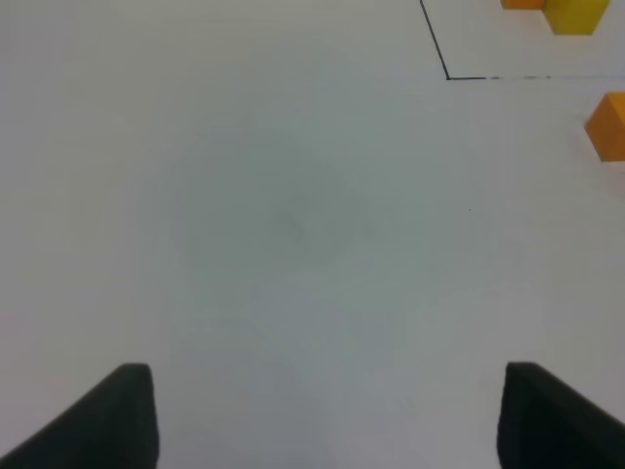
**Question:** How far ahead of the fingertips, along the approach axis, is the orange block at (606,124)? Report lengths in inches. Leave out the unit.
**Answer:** 14.2

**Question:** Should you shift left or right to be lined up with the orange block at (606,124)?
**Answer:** right

